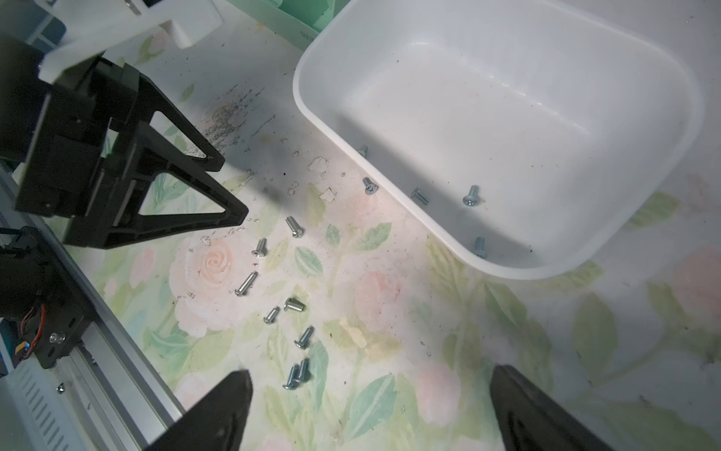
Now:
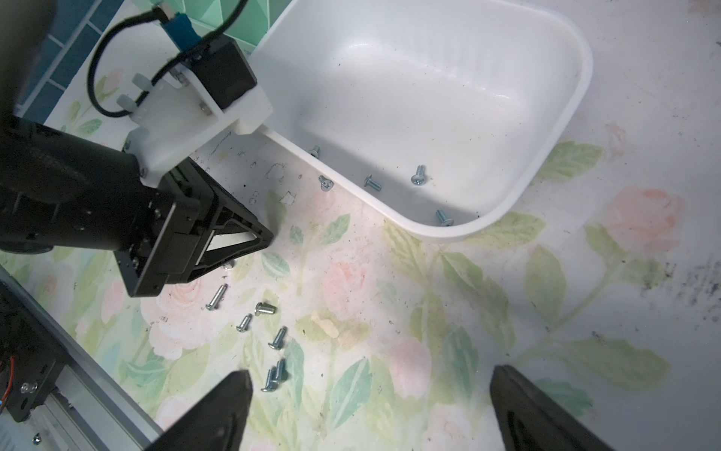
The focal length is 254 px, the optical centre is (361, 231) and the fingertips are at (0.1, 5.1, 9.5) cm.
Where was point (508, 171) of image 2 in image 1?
[572, 211]
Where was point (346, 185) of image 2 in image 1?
[391, 191]
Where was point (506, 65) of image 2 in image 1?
[587, 93]
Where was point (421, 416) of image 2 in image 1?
[443, 445]
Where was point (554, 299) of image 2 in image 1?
[601, 353]
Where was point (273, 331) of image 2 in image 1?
[300, 329]
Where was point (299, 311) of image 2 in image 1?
[328, 314]
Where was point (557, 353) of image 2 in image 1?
[598, 410]
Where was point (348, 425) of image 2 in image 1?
[366, 438]
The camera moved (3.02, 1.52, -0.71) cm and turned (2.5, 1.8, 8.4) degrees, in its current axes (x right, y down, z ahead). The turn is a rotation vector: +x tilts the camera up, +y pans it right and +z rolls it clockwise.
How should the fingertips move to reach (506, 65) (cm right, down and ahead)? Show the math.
Match in image 1: (587, 93)
Lens distortion: small
With the camera's turn undone = (587, 93) rotated by (-2.5, -1.8, -8.4) degrees = (547, 81)
Shift in x = 547 - 506 = 41 px
Pixels from centre = 547 - 361 = 186 px
Depth = (focal length × move right - pixels from centre × move ahead) / shift = (254 × 3.02 - 186 × (-0.71)) / 41 = (767.08 - (-132.06)) / 41 = 899.14 / 41 = 21.9 cm
Right of the camera ≈ 12.5 cm
Down from the camera ≈ -13.4 cm
From the fingertips = (right, down, depth) - fingertips = (12.5, -13.4, 21.9) - (0.1, 5.1, 9.5) = (12.4, -18.5, 12.4) cm
Between the fingers? no
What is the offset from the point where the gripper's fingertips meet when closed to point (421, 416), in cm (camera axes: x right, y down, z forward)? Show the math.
Match in image 1: (443, 445)
Lens distortion: small
With the camera's turn undone = (443, 445) rotated by (-2.5, -1.8, -8.4) degrees = (469, 448)
Shift in x = 469 - 421 = 48 px
Pixels from centre = 469 - 361 = 108 px
Depth = (focal length × move right - pixels from centre × move ahead) / shift = (254 × 3.02 - 108 × (-0.71)) / 48 = (767.08 - (-76.68)) / 48 = 843.76 / 48 = 17.6 cm
Right of the camera ≈ 4.1 cm
Down from the camera ≈ 11.9 cm
From the fingertips = (right, down, depth) - fingertips = (4.1, 11.9, 17.6) - (0.1, 5.1, 9.5) = (4.0, 6.8, 8.1) cm
Between the fingers? no
